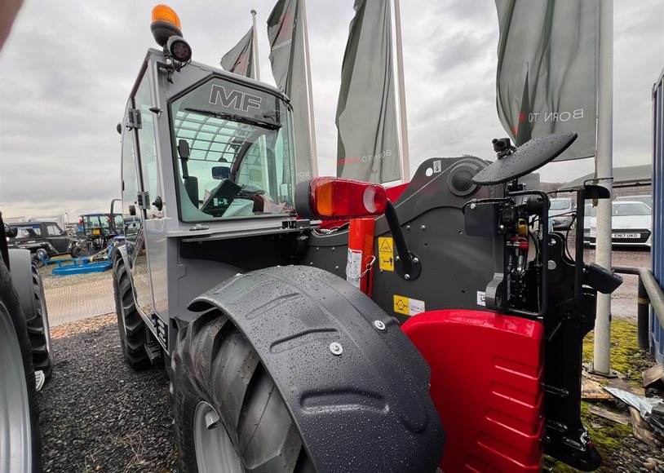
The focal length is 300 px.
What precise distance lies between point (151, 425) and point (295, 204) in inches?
97.7

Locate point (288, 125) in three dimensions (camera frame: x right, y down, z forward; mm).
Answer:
(-364, -923, 2508)

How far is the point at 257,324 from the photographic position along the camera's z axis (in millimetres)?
880

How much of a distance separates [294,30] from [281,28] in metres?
0.55

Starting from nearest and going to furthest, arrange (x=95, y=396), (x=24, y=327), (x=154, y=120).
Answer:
(x=24, y=327) < (x=154, y=120) < (x=95, y=396)

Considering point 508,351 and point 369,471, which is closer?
point 369,471

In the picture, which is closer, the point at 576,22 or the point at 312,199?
the point at 312,199

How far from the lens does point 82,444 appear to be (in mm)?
2176

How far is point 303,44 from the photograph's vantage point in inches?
287

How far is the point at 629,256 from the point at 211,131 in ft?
36.7

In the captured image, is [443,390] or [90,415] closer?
[443,390]

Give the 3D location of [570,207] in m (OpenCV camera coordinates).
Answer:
(1.03, -0.13, 1.30)

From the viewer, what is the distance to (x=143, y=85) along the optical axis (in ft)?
6.79

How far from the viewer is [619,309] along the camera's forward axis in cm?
476

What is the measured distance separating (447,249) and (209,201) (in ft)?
5.23

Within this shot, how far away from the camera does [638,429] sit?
2.04m

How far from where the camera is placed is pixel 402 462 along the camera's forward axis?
75cm

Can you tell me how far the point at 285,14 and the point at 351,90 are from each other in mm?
3166

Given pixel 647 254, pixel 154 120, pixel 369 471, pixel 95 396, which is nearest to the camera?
pixel 369 471

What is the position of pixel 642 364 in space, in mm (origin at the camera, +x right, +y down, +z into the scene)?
(3087, 1270, 2986)

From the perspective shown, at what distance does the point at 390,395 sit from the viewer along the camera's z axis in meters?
0.80

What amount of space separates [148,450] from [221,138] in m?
2.26

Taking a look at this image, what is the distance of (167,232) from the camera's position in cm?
180
